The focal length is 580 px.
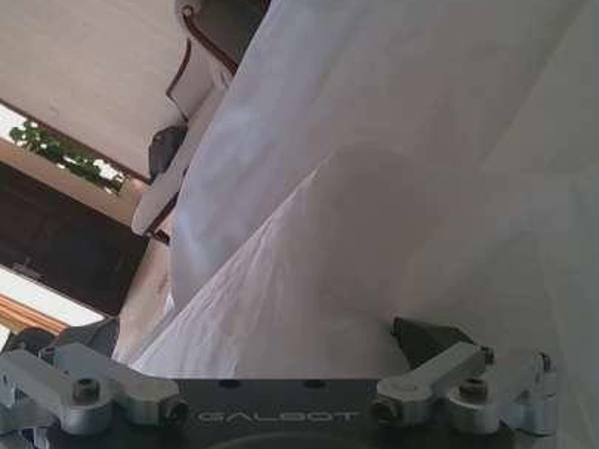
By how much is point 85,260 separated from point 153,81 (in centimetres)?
182.1

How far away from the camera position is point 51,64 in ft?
13.037

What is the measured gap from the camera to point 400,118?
0.374 metres

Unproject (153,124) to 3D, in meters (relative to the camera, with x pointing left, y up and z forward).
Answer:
(1.113, 0.760, 4.286)

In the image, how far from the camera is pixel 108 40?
3801mm

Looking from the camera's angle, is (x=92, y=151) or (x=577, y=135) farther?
(x=92, y=151)

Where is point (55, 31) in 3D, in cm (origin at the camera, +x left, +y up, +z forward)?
(168.2, 133.6, 377.5)

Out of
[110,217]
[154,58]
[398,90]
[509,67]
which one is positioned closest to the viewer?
[509,67]

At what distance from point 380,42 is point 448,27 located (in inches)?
2.42

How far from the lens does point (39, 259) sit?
15.478 feet

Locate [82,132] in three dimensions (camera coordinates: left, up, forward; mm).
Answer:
(1727, 735, 4418)

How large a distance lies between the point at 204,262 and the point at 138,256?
16.146 feet

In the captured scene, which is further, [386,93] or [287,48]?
[287,48]

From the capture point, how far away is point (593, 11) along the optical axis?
30.4cm

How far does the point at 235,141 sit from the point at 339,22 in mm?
134

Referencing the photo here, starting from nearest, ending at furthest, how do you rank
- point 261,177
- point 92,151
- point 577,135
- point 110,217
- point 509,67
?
point 577,135 → point 509,67 → point 261,177 → point 92,151 → point 110,217

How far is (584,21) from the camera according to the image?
1.001 feet

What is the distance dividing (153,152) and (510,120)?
12.548 feet

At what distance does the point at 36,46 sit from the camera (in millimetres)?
3876

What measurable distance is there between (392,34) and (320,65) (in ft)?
0.264

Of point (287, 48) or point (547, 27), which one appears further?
point (287, 48)

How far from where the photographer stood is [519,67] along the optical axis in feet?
1.049

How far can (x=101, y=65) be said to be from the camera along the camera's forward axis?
12.952 feet
